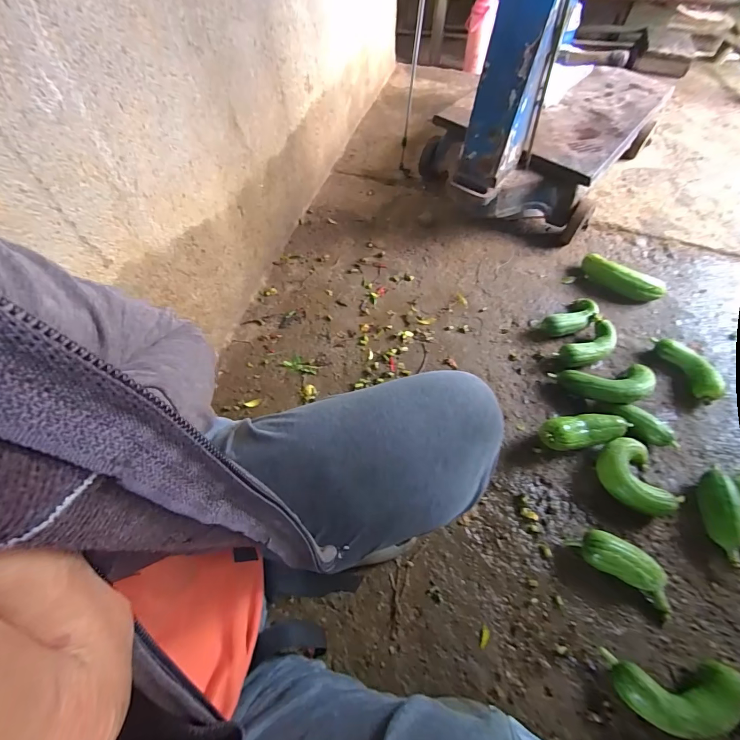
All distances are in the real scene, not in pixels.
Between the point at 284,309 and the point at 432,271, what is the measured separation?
0.412 metres

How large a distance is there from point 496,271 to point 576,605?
772 mm

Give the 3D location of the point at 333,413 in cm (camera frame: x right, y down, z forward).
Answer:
(-3.6, 4.3, 37.4)

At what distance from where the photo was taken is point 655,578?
633 millimetres

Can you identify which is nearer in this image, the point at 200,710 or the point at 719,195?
the point at 200,710

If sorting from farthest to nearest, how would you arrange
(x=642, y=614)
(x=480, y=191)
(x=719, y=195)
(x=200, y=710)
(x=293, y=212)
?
(x=719, y=195) → (x=293, y=212) → (x=480, y=191) → (x=642, y=614) → (x=200, y=710)

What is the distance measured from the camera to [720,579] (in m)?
0.686

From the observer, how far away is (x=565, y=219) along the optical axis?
1.055m

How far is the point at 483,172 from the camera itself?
91.5 cm

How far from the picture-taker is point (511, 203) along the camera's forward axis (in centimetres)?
97.2

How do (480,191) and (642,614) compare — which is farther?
(480,191)

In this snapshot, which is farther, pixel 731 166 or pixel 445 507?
pixel 731 166

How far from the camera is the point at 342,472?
0.356m

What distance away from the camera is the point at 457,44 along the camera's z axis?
6.376 ft

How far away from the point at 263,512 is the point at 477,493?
0.289 meters

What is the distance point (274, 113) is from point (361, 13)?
2.297ft

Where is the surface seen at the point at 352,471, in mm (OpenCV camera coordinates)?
(-16, 96, 354)

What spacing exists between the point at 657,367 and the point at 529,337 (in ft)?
0.986

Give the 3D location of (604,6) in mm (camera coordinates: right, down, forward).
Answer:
(1204, -1864, 1900)

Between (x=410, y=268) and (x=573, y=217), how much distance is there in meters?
0.498

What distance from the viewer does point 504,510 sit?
718 millimetres

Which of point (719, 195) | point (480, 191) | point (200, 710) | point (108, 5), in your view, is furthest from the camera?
point (719, 195)

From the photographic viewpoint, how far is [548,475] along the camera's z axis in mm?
760
